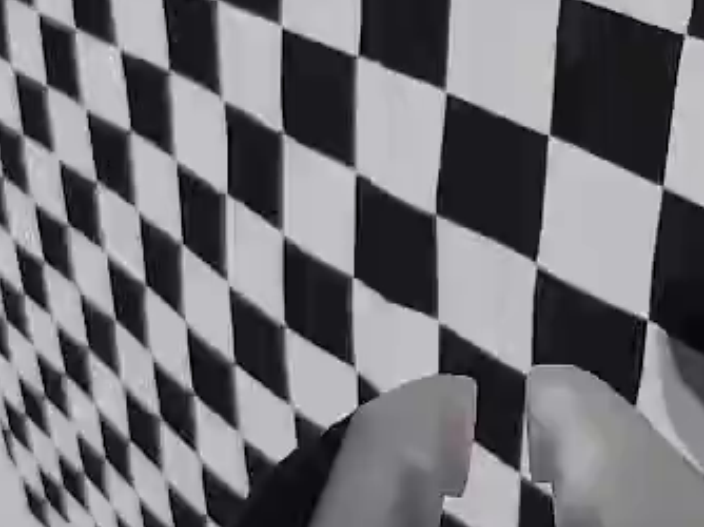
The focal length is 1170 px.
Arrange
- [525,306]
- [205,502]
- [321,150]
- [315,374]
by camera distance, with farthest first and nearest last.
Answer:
1. [205,502]
2. [315,374]
3. [321,150]
4. [525,306]

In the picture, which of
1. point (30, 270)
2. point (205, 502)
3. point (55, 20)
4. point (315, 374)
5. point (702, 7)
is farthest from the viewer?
point (30, 270)

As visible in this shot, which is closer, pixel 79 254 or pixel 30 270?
pixel 79 254

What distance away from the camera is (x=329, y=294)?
0.208 m

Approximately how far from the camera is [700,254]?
0.459 ft

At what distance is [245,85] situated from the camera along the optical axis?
20.8 centimetres

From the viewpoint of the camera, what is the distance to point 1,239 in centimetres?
34.8

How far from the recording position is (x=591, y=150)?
0.487 feet

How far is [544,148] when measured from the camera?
155 millimetres

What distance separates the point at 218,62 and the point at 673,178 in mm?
103

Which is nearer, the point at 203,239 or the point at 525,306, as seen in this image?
the point at 525,306

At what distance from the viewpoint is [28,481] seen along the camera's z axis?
0.421 m

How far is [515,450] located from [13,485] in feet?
1.033

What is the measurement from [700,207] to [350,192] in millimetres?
71

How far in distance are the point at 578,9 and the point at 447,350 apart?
66 millimetres

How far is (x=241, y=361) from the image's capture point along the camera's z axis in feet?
0.803

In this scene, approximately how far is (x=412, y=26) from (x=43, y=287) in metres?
0.197

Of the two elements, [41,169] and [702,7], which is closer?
[702,7]

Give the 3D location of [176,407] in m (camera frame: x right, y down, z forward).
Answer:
(-0.044, 0.036, 0.281)

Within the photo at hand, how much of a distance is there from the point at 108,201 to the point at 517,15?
0.149m

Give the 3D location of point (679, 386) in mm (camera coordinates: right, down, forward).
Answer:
(44, 17, 149)

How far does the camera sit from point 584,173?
0.151 m

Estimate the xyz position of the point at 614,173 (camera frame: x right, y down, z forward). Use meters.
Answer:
(0.034, -0.011, 0.147)
